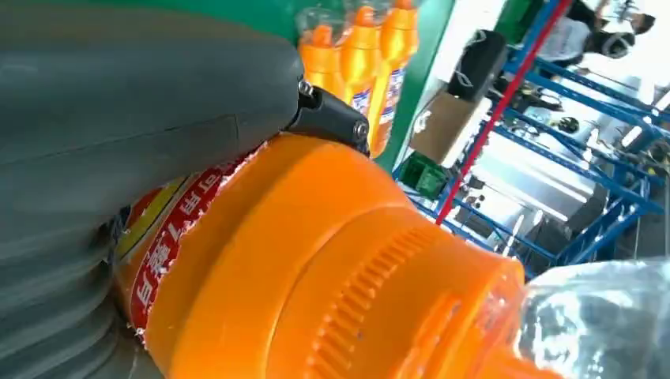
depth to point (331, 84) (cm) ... 42
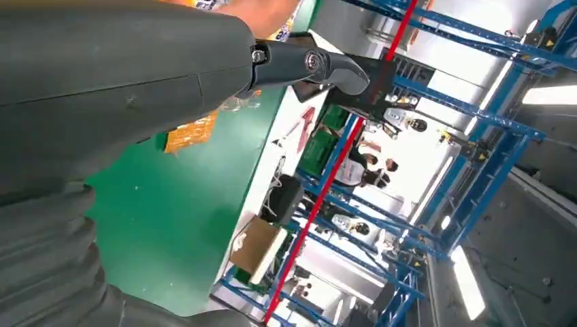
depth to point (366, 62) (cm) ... 172
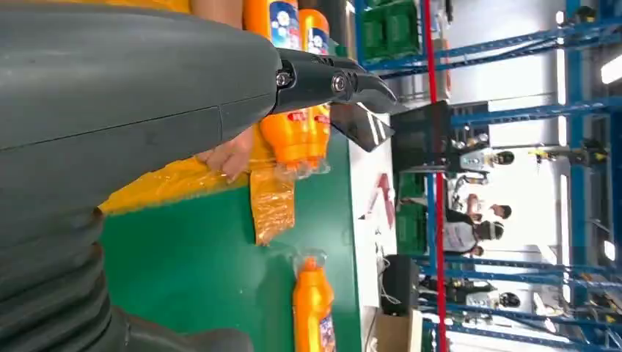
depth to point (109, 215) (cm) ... 29
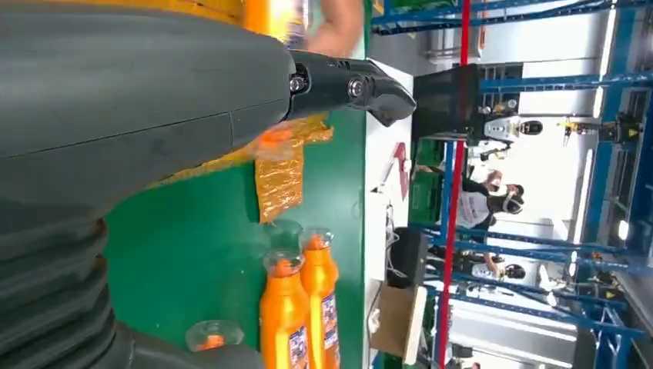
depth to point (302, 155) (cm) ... 56
